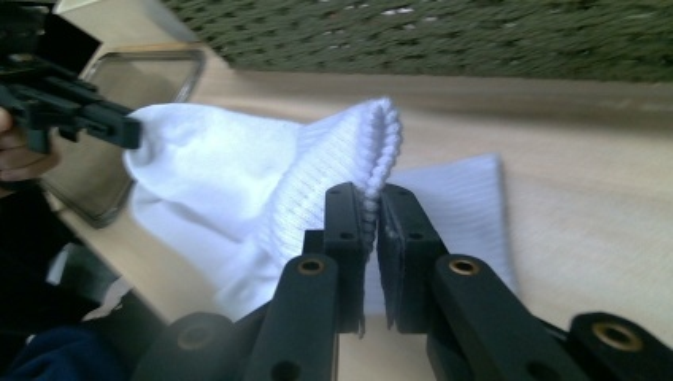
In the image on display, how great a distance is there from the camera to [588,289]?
0.406 ft

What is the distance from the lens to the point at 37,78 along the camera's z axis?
0.264 meters

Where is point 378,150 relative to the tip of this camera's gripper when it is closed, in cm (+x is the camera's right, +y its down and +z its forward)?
(0.5, -2.0, 0.2)

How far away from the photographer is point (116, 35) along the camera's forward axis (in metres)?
0.454

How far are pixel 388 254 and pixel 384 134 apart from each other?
0.045m

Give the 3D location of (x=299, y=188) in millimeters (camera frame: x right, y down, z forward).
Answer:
(-16, -1, 149)

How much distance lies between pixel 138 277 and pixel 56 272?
1402 mm

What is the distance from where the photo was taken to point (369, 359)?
153 mm

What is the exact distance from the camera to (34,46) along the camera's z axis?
275mm

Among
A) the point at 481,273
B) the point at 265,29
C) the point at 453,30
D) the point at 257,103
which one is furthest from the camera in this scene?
the point at 257,103

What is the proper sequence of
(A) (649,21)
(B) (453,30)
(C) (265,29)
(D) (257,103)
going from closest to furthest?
(A) (649,21) → (B) (453,30) → (C) (265,29) → (D) (257,103)

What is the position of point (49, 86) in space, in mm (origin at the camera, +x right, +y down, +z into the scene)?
(-222, -80, 266)

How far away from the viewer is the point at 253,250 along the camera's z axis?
20.3cm

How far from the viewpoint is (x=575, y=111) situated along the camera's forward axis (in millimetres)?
150

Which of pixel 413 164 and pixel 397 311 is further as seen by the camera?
pixel 413 164

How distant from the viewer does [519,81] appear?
0.551ft

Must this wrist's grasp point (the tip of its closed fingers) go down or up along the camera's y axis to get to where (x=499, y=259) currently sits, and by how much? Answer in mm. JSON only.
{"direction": "down", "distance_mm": 22}

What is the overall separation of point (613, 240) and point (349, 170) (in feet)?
0.329

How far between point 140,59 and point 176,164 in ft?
0.917

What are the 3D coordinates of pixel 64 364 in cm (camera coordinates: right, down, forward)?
(-23.8, 15.4, 30.1)

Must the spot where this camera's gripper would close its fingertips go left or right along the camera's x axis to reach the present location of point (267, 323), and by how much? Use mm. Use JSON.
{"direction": "left", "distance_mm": 20}

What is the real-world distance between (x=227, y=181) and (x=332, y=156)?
0.373ft

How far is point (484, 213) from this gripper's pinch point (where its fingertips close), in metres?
0.069

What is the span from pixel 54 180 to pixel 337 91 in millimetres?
393

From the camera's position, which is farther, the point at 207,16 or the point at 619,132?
the point at 207,16

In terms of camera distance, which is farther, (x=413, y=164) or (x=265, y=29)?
(x=265, y=29)

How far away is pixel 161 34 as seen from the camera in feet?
1.276
